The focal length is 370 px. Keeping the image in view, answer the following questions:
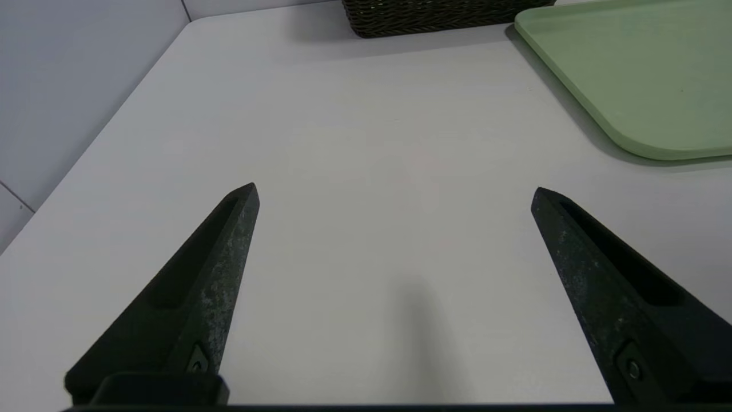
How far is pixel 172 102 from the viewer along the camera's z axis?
376mm

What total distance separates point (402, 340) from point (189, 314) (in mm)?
127

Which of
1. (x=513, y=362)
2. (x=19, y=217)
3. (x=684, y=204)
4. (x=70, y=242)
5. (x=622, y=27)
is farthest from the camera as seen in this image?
(x=622, y=27)

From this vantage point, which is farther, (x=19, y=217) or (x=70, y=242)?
(x=19, y=217)

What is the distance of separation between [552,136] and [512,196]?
2.90 inches

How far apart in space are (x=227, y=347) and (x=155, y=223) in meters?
0.119

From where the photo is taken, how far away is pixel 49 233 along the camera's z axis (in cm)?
25.9

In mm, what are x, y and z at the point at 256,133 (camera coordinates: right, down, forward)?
(-95, -66, 320)

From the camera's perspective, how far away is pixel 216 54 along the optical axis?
1.484 feet

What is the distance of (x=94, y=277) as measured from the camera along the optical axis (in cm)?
22.7

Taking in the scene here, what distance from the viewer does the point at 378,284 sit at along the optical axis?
20.2 cm

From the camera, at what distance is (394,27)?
0.423m

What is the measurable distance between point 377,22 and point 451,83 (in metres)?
0.137

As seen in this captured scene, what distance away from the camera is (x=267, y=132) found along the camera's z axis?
1.045 ft

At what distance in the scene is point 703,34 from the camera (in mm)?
351

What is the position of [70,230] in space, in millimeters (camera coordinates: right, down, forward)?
(-210, 15, 259)

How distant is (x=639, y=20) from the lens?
38.9 centimetres

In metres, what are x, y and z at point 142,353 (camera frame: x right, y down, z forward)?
(-0.039, 0.026, 0.064)

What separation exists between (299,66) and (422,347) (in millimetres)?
334

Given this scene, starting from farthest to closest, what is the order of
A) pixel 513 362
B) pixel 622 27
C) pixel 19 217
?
1. pixel 622 27
2. pixel 19 217
3. pixel 513 362

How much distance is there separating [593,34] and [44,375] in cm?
51.6

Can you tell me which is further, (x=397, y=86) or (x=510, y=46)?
(x=510, y=46)

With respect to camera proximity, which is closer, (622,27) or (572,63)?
(572,63)
